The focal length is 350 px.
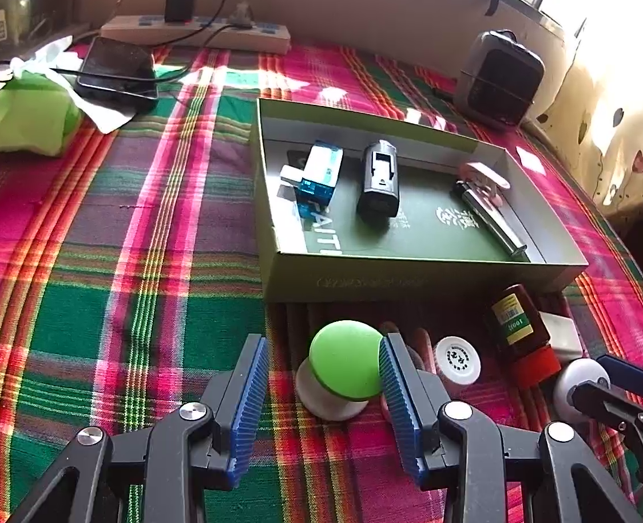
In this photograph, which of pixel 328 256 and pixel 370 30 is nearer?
pixel 328 256

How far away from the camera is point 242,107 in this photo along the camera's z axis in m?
0.279

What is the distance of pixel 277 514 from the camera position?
10.9 centimetres

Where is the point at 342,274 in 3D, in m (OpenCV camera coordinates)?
(0.009, 0.006, 0.158)

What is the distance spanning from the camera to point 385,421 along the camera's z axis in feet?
0.478

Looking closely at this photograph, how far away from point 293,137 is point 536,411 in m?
0.252

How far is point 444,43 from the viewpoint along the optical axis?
52.4cm

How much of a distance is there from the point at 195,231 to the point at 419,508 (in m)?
0.178

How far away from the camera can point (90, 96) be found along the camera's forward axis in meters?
0.209

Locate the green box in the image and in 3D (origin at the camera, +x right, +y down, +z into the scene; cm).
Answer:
(413, 279), at (4.6, 0.9, 17.3)

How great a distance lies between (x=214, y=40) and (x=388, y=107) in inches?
9.41

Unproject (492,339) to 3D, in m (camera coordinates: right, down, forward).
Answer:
(0.100, 0.046, 0.186)

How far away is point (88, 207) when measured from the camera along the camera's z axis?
0.174 m

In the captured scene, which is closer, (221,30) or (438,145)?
(438,145)

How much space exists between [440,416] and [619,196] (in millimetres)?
737

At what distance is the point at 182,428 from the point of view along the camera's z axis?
0.233 ft

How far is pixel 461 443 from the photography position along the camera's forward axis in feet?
0.225

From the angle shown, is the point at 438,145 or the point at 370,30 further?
the point at 370,30
